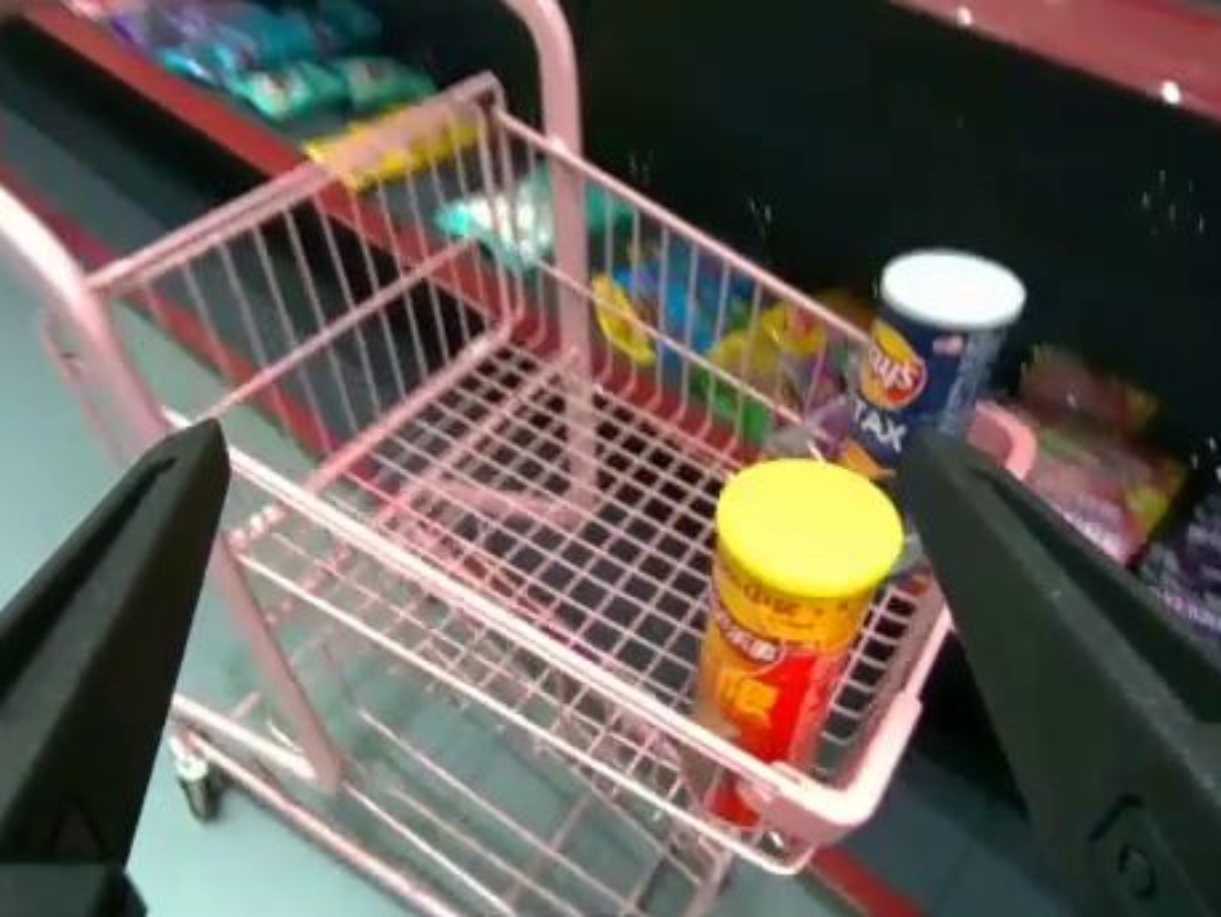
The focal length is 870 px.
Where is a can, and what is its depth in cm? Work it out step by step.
Location: (953, 297)
Endpoints: (865, 351), (983, 381)
Size in the image = √((983 - 865)² + (381 - 351)²) = 122 px
Actual size ≈ 6.2 cm
Depth = focal length · actual size / size in the image = 870 · 6.2 / 122 = 44.2 cm
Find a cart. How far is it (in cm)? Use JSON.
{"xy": [414, 737], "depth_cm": 109.0}
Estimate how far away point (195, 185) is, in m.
1.776
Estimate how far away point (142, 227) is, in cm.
170.0
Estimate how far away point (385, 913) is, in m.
0.976
